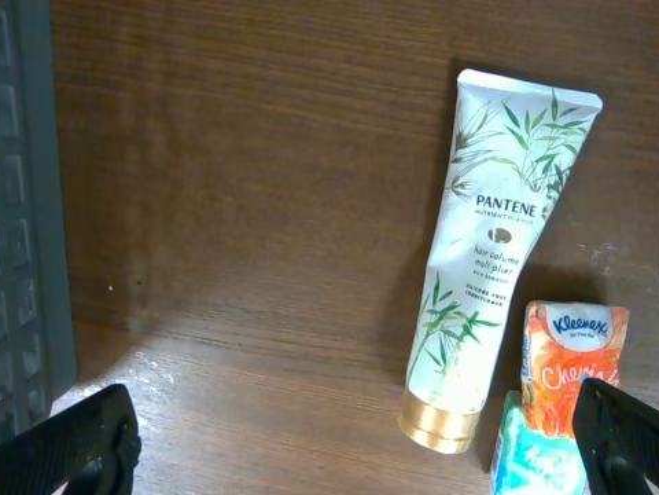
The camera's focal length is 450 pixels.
<question>What's the depth of the spot at column 120, row 134 in this frame?</question>
<answer>Depth: 29.6cm.</answer>
<question>What's the depth of the spot at column 534, row 466 in this frame?</question>
<answer>Depth: 26.5cm.</answer>
<question>What's the depth of the spot at column 76, row 475 in this frame?</question>
<answer>Depth: 8.1cm.</answer>
